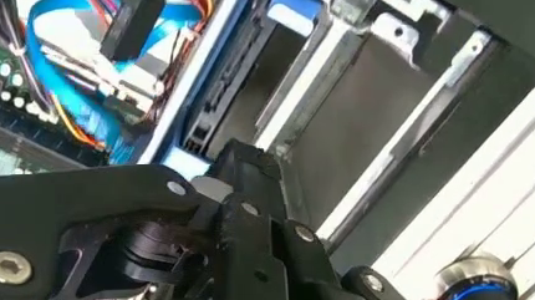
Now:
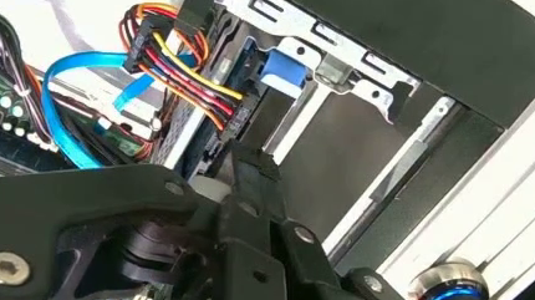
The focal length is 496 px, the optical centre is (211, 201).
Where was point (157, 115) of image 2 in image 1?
[161, 78]
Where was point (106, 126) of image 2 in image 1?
[107, 93]
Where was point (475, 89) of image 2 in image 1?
[516, 19]
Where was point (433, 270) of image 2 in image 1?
[456, 266]
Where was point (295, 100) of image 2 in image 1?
[306, 40]
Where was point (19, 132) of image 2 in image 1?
[18, 102]
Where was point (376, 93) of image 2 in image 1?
[399, 31]
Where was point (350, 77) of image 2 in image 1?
[369, 13]
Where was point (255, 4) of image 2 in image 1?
out of view
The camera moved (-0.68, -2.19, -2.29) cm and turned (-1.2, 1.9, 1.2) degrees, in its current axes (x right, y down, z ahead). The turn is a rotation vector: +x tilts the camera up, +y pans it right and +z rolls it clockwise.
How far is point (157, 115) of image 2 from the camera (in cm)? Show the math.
Match in image 1: (161, 78)
Lens distortion: small
Corrected for the turn = (161, 78) rotated by (1.2, -1.9, -1.2) degrees = (141, 68)
Parallax in y = 68 - 115 = -47 px
Pixels from centre = 68 - 201 = -133 px
Depth = (focal length * move down - pixels from centre * move ahead) / parallax = (496 * (-2.19) - (-133) * (-2.29)) / (-47) = (-1086.24 - 304.57) / (-47) = -1390.81 / (-47) = 29.6 cm
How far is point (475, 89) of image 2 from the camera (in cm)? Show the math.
Match in image 1: (516, 19)
Lens distortion: small
Corrected for the turn = (516, 19) rotated by (1.2, -1.9, -1.2) degrees = (492, 5)
Parallax in y = 5 - 89 = -84 px
Pixels from centre = 5 - 201 = -196 px
Depth = (focal length * move down - pixels from centre * move ahead) / parallax = (496 * (-2.19) - (-196) * (-2.29)) / (-84) = (-1086.24 - 448.84) / (-84) = -1535.08 / (-84) = 18.3 cm
